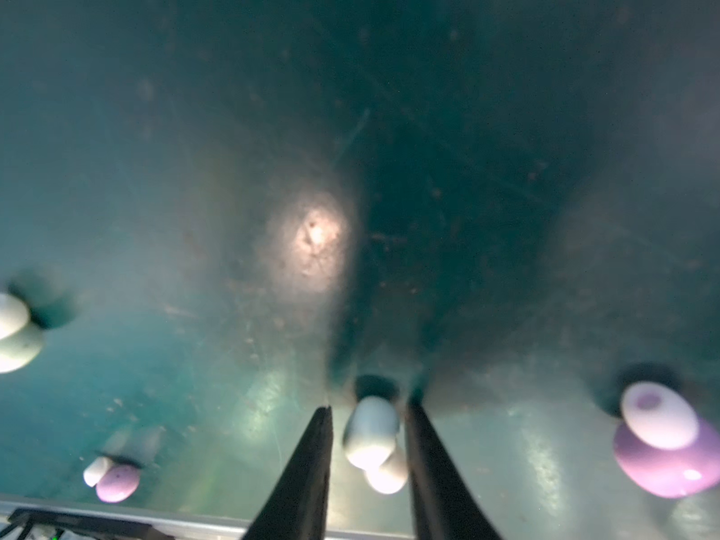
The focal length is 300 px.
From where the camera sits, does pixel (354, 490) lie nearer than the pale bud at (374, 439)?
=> no
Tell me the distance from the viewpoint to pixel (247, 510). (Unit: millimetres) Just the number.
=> 196
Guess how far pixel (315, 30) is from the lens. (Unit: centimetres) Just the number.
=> 4.1
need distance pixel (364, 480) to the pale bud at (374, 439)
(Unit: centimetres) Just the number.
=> 6.8
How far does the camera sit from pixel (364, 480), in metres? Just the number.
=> 0.138
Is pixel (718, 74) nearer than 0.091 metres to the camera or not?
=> yes
